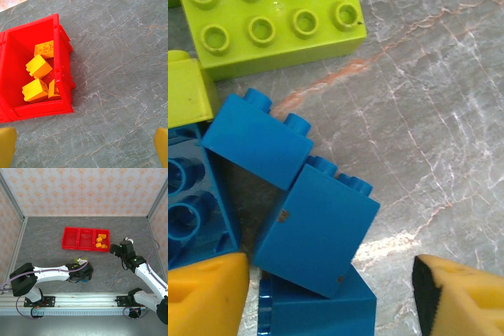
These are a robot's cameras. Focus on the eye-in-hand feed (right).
I need the distance from the fingertips to the tilted blue brick at 313,234. In meters, please.
Answer: 0.014
